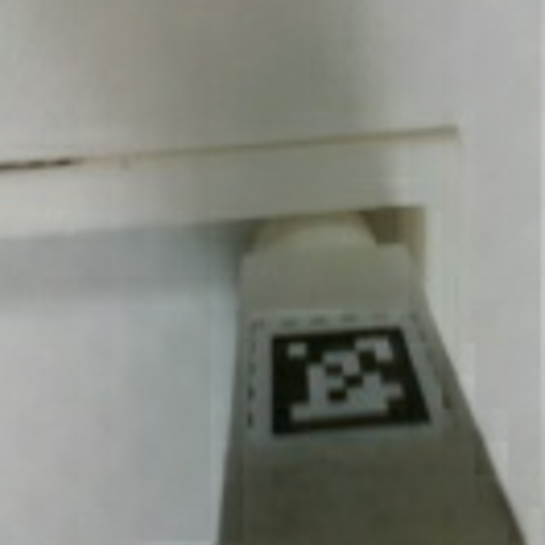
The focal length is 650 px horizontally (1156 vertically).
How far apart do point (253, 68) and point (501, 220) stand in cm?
4.9

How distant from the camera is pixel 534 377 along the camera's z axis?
125 mm

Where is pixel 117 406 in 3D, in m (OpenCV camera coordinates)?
(-0.035, 0.017, 0.152)

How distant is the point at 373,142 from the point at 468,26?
0.020 meters

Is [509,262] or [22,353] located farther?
[22,353]

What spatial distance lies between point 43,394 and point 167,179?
53mm

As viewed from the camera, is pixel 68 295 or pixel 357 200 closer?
pixel 357 200

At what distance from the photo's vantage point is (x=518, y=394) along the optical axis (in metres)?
0.125

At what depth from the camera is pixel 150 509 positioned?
0.157 m

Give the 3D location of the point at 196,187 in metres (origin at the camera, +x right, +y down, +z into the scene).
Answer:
(-0.014, -0.009, 0.117)

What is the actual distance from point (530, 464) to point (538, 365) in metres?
0.012

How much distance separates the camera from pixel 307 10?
113 mm

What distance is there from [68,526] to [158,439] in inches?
0.96

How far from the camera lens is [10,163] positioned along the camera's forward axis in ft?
0.383

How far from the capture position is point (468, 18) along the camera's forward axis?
11.4cm

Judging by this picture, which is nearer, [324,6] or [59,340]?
[324,6]

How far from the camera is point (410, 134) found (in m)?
0.117

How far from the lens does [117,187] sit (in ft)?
0.384

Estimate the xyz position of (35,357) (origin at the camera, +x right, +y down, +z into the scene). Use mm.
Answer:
(-53, 11, 149)

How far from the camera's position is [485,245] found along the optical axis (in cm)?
12.0
